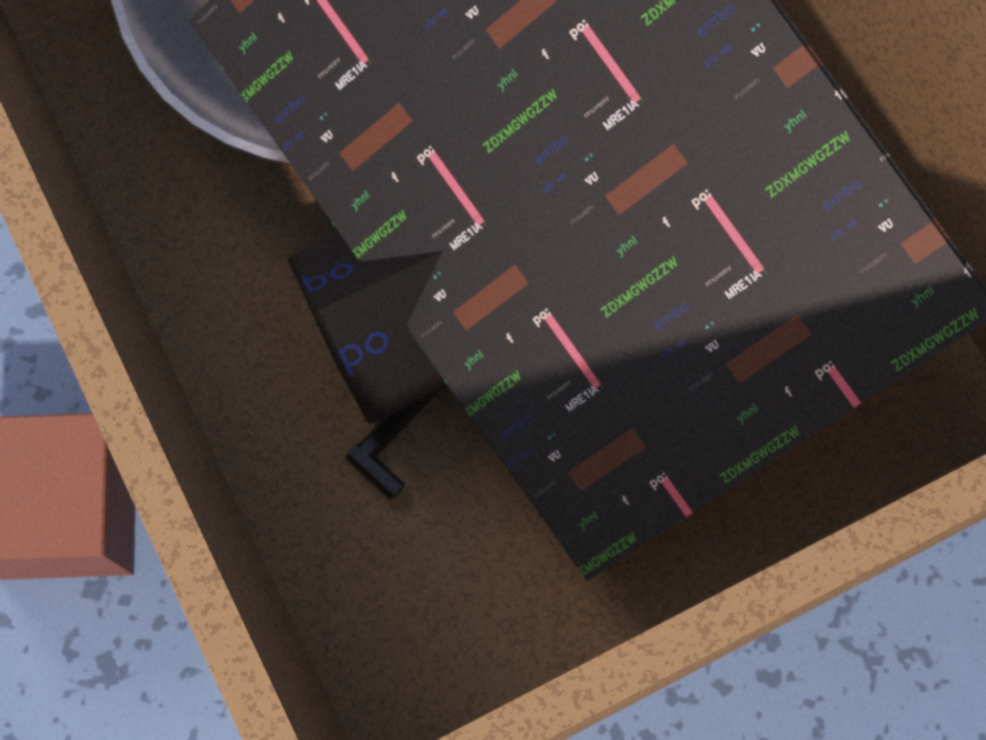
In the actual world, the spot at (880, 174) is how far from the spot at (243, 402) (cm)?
Measured point to point, the spot at (880, 174) and the spot at (243, 402) are 21.7 centimetres apart.
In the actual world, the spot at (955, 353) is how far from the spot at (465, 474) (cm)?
Measured point to point, the spot at (955, 353) and the spot at (465, 474) are 16.6 centimetres apart.
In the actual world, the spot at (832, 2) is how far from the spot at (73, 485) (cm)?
Measured point to point, the spot at (832, 2) and the spot at (73, 485) are 28.0 centimetres apart.
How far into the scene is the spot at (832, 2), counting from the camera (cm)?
The spot at (832, 2) has a depth from the camera of 51.2 centimetres.
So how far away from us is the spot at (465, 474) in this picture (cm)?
In this image, the depth of the spot at (465, 474) is roughly 51.8 centimetres.
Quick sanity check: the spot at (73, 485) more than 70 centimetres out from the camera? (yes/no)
no
